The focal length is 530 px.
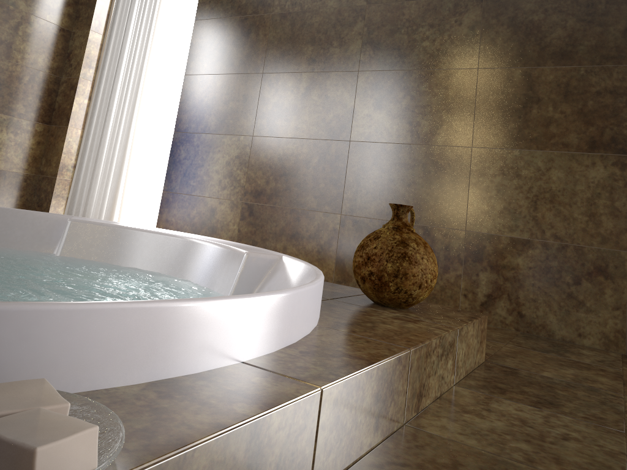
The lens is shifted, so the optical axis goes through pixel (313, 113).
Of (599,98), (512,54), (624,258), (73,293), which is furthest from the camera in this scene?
(512,54)

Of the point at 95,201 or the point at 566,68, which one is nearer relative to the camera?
the point at 566,68

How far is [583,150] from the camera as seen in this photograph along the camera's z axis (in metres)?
2.08

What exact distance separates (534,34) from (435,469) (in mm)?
1908

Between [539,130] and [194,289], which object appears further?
[539,130]

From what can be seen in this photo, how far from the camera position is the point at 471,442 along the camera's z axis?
2.86 feet

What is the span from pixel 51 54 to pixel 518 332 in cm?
342

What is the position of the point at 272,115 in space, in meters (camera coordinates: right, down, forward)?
(-0.22, 0.01, 2.85)

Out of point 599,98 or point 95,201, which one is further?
point 95,201

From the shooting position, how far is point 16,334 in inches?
19.7

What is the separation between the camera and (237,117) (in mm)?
2967

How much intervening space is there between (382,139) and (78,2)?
8.89ft

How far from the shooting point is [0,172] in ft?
11.4

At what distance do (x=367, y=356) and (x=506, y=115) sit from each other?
1.64 meters

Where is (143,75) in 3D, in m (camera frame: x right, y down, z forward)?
(-1.09, -0.24, 3.39)

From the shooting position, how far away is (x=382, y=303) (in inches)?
54.2

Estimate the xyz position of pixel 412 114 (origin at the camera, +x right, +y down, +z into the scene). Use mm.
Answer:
(463, 6, 2463)

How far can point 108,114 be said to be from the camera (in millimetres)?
3424

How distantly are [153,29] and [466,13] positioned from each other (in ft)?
6.54

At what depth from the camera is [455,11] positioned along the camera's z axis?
2479 mm

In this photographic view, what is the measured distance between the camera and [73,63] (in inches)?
150

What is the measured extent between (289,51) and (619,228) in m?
1.75

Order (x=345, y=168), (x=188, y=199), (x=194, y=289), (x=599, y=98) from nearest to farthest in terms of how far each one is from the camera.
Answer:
(x=194, y=289) → (x=599, y=98) → (x=345, y=168) → (x=188, y=199)
